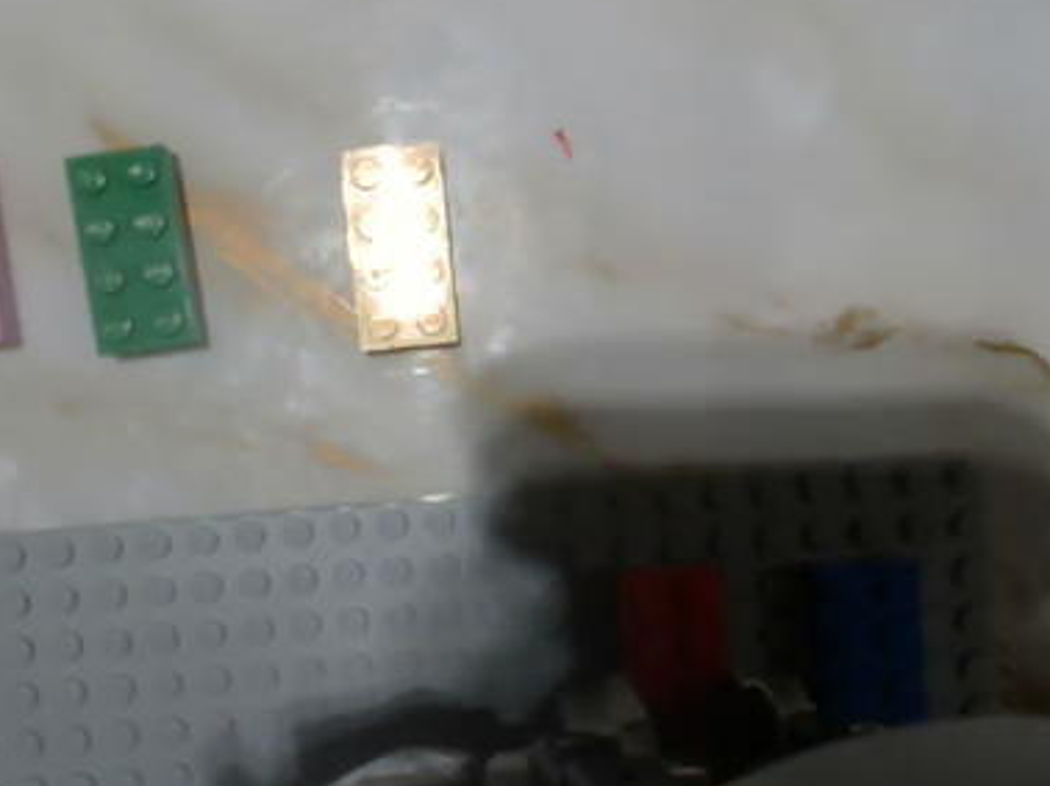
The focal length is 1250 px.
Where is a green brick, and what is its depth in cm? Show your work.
Position in the image: (134, 231)
Edges: (119, 150), (152, 350)
Span in the image = √((152 - 119)² + (350 - 150)²) = 203 px
Actual span ≈ 3.2 cm
Distance = focal length · actual span / span in the image = 1250 · 3.2 / 203 = 19.7 cm
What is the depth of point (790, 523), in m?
0.21
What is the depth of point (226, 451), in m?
0.21
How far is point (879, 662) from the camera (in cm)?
20.5
